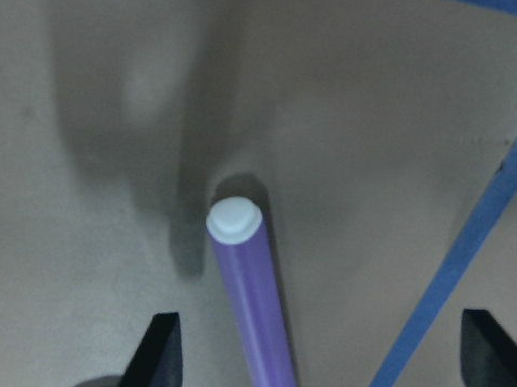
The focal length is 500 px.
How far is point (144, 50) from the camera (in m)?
0.12
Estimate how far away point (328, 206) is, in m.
0.15
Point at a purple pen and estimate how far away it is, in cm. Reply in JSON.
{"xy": [236, 225], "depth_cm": 13.6}
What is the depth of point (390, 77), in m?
0.13
